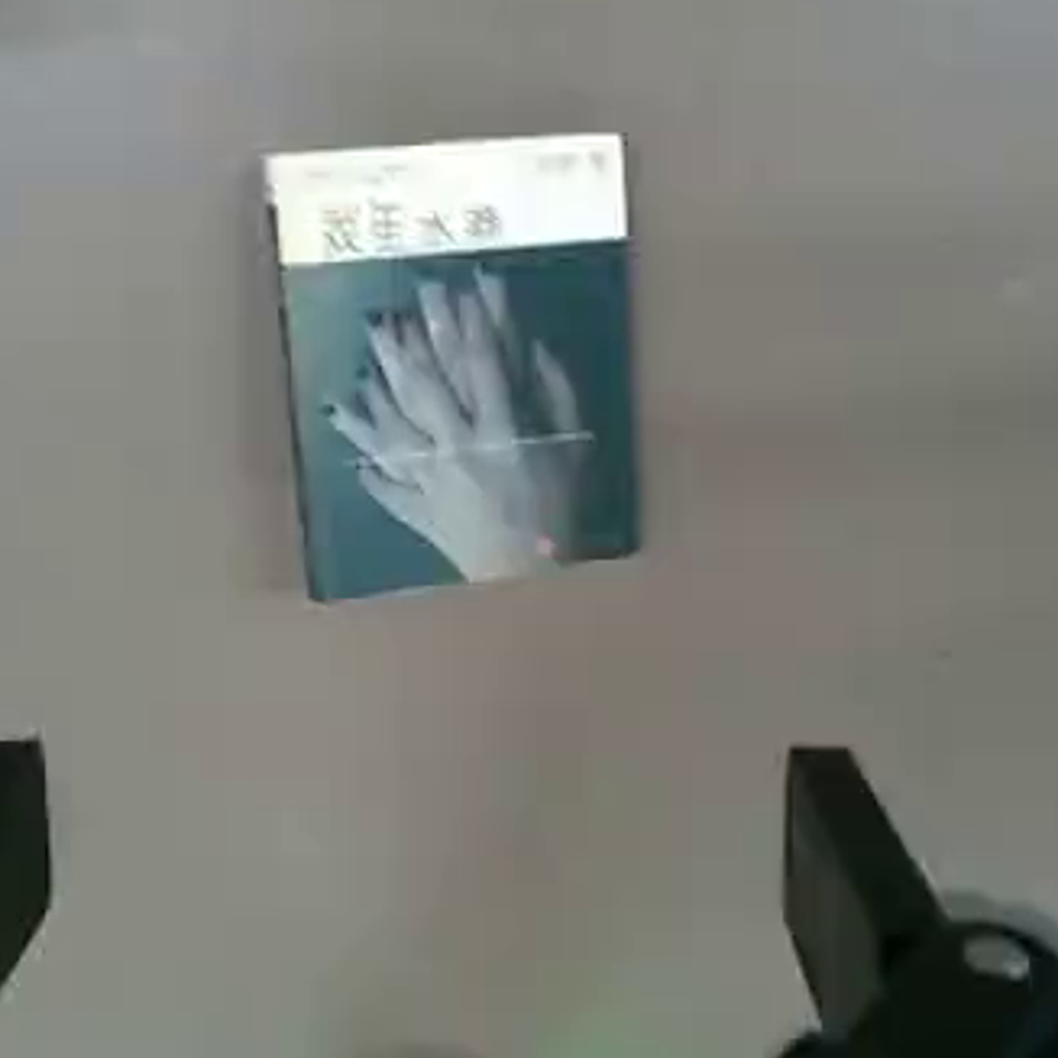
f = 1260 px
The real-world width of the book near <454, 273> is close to 16cm.
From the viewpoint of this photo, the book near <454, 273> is 59cm away.
